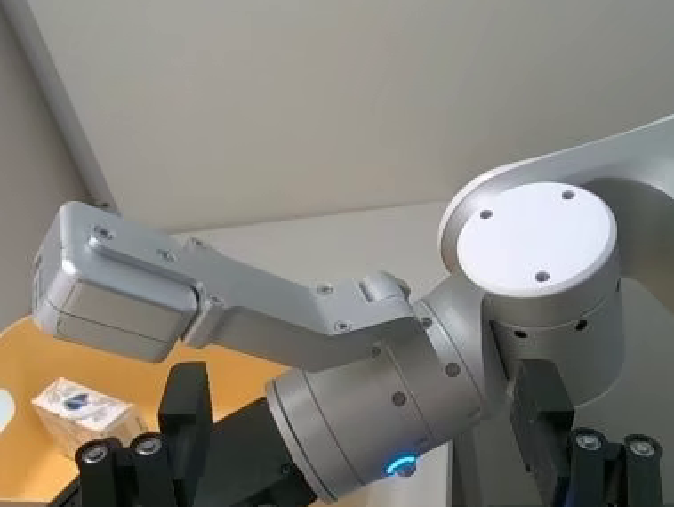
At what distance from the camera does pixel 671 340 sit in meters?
0.872

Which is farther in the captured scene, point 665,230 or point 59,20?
point 59,20

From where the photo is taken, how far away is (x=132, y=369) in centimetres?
53.1

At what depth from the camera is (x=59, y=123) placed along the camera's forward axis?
858mm

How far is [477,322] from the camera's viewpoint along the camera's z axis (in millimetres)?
248

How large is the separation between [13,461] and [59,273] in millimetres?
393

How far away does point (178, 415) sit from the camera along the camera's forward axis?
15.8 cm

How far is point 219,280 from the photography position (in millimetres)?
207

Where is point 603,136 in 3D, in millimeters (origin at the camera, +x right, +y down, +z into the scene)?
(285, -125, 757)

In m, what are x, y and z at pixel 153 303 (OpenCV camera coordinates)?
(-0.049, 0.013, 0.186)

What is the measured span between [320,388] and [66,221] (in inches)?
4.26

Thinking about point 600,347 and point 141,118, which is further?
point 141,118

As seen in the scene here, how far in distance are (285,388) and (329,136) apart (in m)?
0.575

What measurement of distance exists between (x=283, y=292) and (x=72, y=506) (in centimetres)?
13.1

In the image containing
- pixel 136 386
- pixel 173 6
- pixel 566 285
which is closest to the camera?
pixel 566 285

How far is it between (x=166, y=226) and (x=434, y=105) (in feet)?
1.221

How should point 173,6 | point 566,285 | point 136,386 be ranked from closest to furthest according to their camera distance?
point 566,285, point 136,386, point 173,6

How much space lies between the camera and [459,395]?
0.818 ft

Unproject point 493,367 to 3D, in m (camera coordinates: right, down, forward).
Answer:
(0.058, 0.042, 0.257)

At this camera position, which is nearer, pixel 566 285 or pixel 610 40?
pixel 566 285

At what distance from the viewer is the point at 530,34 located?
2.352ft

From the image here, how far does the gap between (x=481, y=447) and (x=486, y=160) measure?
456mm

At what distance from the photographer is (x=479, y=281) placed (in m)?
0.242
